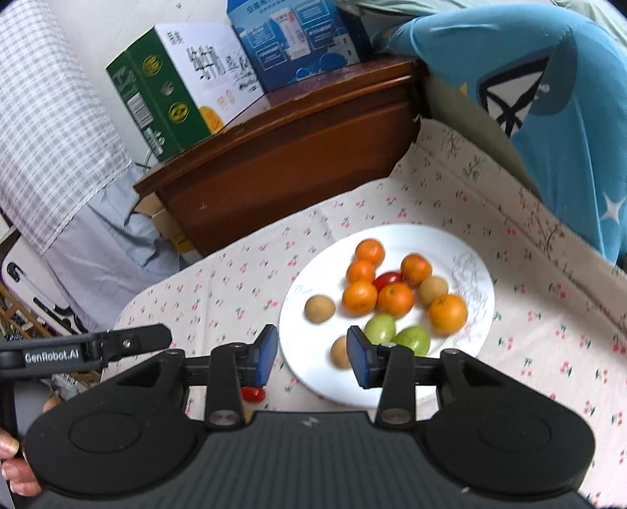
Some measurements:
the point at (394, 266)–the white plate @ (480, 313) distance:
0.110 meters
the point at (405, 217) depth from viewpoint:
0.353 meters
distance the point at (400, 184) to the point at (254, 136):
0.220 meters
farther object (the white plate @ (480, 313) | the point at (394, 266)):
the point at (394, 266)
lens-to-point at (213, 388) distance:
0.068 meters
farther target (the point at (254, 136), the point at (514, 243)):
the point at (254, 136)
